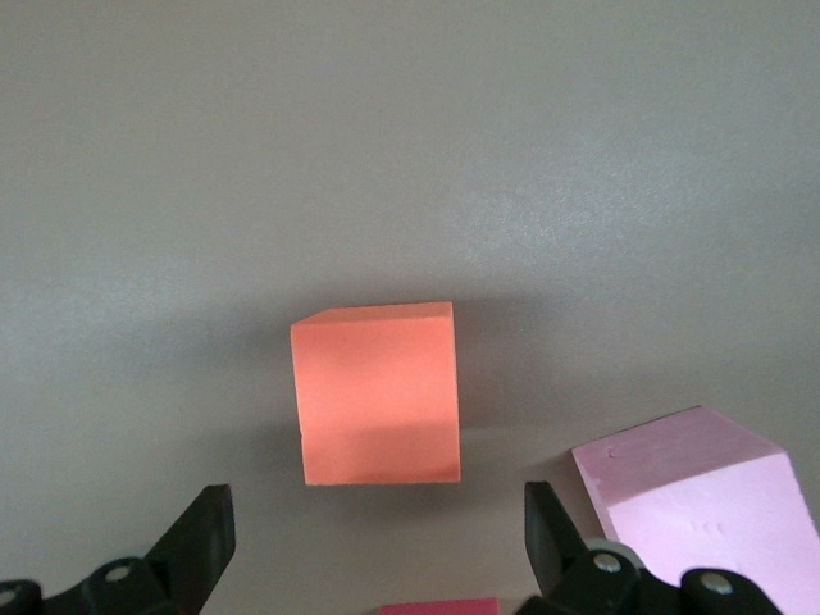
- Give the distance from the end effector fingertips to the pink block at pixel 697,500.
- ~4.3in.
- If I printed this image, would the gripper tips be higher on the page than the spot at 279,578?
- Yes.
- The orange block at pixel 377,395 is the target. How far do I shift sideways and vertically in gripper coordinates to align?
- 0.1in to the left, then 1.0in up.
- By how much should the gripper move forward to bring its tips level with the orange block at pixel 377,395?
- ~0.8in.
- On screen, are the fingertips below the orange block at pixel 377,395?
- Yes.
